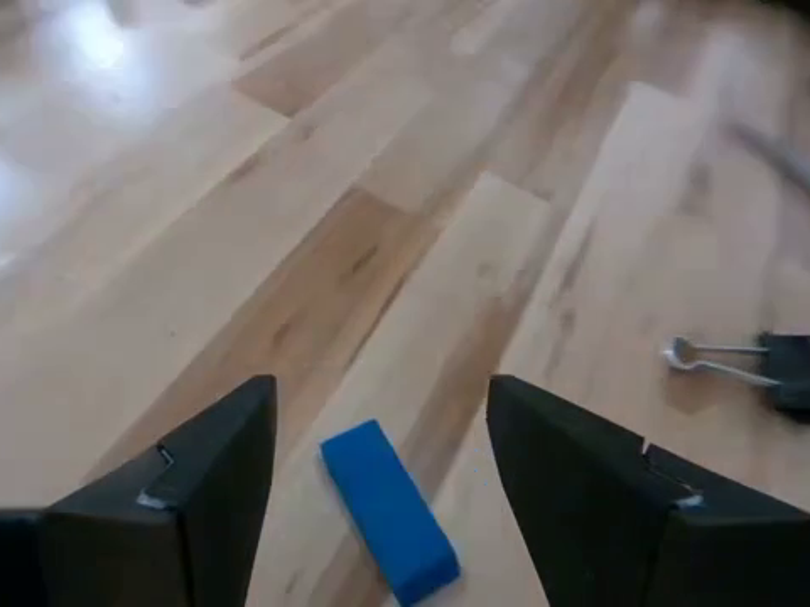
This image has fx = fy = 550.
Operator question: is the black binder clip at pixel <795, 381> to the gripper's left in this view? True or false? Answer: False
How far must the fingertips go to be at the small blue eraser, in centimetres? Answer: About 6.5cm.
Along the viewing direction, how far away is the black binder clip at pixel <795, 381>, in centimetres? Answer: Approximately 20.1cm.
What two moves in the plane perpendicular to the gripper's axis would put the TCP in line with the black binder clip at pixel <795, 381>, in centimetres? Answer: Right 15.8cm, then down 3.9cm.
